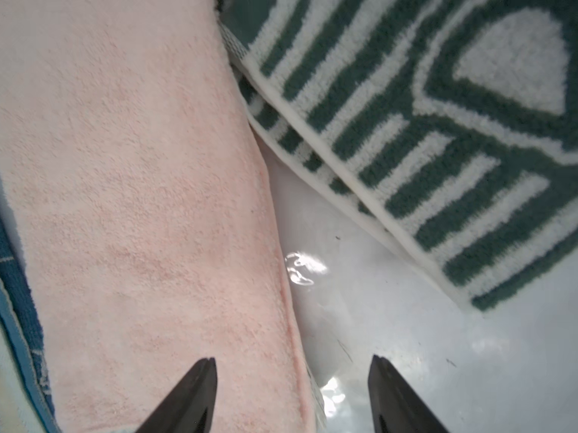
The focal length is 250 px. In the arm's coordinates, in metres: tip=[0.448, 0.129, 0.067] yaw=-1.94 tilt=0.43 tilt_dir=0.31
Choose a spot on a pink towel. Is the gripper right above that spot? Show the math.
Pink towel: pixel (136, 196)
Spot straight below the gripper: (321, 314)
Gap right in the picture ≈ -0.104 m
Gap up in the picture ≈ 0.059 m
Picture right, in the arm's axes = (cos(yaw), sin(yaw)) = (cos(-1.94), sin(-1.94)) = (-0.361, -0.933)
Picture up, in the arm's axes = (-sin(yaw), cos(yaw)) = (0.933, -0.361)
Move = gap right · picture right + gap up · picture up = -0.104 · (-0.361, -0.933) + 0.059 · (0.933, -0.361) = (0.093, 0.076) m
Goal = tip + move = (0.448, 0.129) + (0.093, 0.076) = (0.541, 0.205) m
Length of the move = √(0.093² + 0.076²) = 0.120 m
Lined up (within 0.02 m)? 0.120 ≥ 0.02, so no
